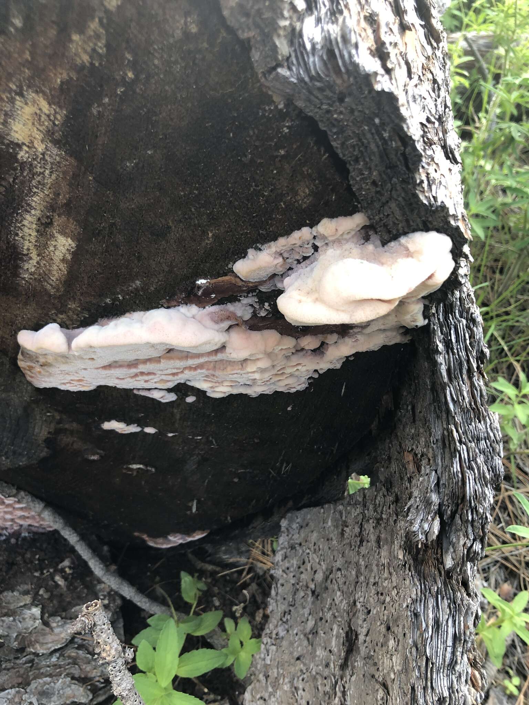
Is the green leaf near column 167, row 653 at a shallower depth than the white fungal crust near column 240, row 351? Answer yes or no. No.
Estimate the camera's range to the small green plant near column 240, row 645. 43.1 cm.
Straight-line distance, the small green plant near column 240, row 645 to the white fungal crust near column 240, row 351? 28.3 cm.
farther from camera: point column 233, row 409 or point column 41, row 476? Point column 41, row 476.
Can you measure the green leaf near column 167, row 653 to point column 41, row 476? 13.8 cm.
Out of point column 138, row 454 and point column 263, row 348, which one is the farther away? Point column 138, row 454.
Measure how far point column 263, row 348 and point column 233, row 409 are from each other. 6.6 cm.
